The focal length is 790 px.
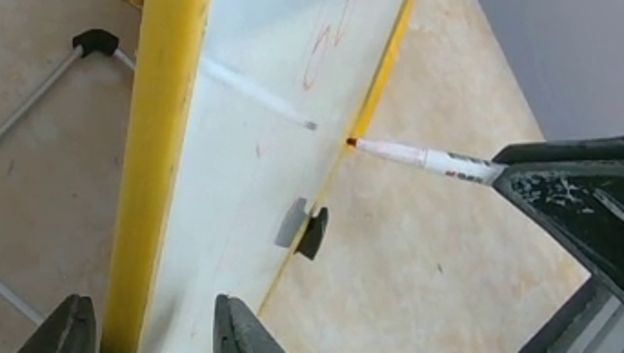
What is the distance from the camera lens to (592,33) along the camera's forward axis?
834 mm

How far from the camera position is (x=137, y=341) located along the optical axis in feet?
0.401

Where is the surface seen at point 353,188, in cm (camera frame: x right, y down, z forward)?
(2.4, 0.8, 52.8)

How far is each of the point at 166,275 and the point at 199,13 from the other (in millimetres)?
52

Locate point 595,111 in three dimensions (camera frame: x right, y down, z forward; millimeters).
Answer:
(271, -62, 845)

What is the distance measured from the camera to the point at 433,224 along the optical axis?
59.1cm

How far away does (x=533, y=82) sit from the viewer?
866 mm

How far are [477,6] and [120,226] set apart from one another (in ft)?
2.430

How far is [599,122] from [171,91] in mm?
806

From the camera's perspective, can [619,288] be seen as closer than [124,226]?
No

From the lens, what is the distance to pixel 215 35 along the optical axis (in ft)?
0.353

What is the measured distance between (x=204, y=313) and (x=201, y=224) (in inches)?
2.17

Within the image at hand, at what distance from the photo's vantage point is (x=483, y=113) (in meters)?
0.726

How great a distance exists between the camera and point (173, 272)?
0.440 ft

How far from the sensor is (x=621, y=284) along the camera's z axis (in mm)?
339

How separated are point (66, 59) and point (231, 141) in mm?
259

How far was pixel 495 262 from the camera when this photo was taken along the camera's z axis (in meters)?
0.641

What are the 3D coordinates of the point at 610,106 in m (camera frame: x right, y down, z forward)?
(0.282, -0.066, 0.838)

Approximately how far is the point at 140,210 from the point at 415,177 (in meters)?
0.497
